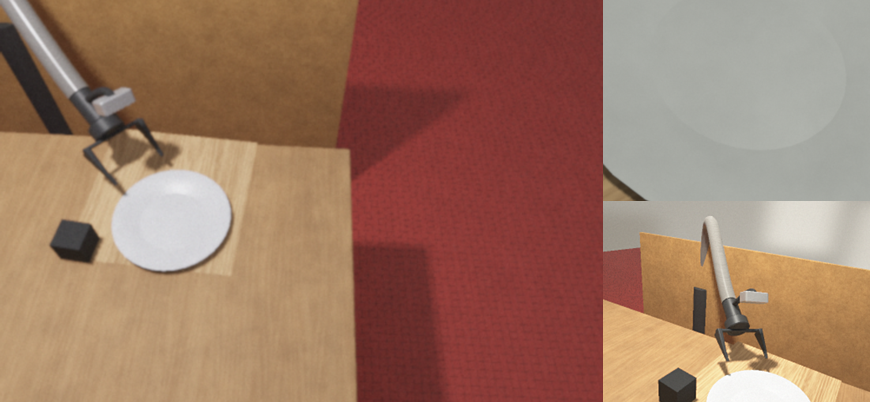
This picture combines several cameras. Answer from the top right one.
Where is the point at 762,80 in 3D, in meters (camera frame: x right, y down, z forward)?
(0.015, -0.011, 0.209)

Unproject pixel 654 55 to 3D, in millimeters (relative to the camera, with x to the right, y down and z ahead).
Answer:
(-48, -26, 206)

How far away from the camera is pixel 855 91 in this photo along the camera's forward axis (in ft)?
0.702

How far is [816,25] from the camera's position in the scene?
0.784ft

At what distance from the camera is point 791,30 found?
23.3cm

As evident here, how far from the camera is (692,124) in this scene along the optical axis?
0.188 m

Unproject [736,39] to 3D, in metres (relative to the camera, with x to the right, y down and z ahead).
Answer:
(0.000, -0.038, 0.222)

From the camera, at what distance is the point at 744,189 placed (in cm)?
16.6

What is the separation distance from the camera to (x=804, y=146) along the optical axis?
0.190 meters

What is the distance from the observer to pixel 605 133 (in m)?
0.166

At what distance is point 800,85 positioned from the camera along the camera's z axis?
8.35 inches

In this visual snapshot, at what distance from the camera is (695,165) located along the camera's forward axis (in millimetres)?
170
